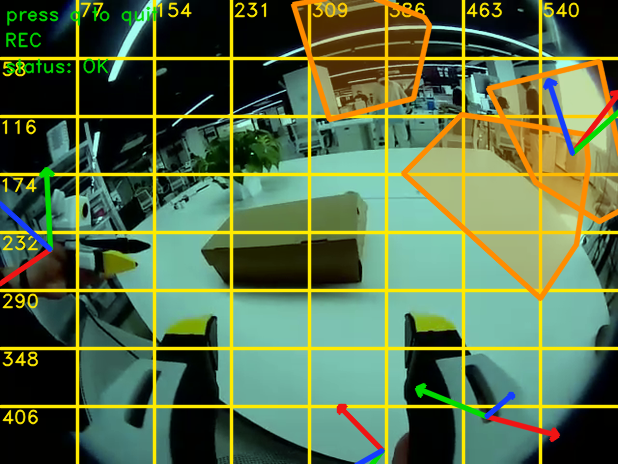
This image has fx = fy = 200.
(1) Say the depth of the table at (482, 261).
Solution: ~261 mm
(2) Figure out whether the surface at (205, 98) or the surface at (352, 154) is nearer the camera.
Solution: the surface at (352, 154)
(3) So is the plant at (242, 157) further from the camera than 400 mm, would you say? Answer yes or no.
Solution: yes
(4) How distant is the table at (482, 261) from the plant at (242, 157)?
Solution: ~800 mm
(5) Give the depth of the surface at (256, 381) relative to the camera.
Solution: ~210 mm
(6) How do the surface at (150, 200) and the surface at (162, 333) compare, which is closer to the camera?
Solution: the surface at (162, 333)
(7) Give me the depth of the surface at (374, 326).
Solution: ~246 mm
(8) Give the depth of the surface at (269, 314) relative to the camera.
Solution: ~309 mm
